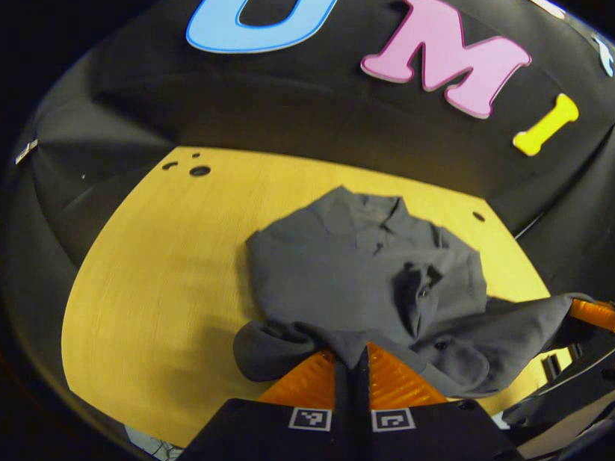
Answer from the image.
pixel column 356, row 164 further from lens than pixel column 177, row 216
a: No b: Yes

b

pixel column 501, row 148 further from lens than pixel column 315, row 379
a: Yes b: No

a

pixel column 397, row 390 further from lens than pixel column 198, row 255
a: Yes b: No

b

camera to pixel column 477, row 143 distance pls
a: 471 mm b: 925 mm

a

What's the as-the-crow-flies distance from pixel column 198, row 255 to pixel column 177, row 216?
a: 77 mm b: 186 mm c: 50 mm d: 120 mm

d

